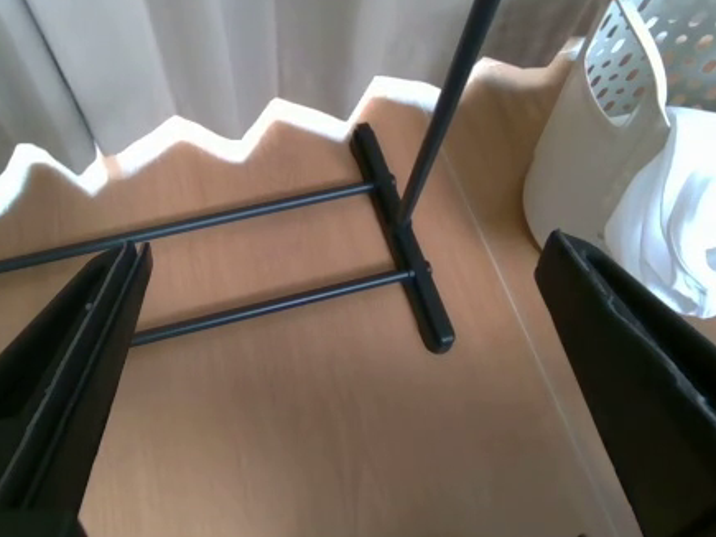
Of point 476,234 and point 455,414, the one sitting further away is point 476,234.
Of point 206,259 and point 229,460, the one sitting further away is point 206,259.
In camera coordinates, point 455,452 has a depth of 29.5 inches.
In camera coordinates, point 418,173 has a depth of 28.8 inches.
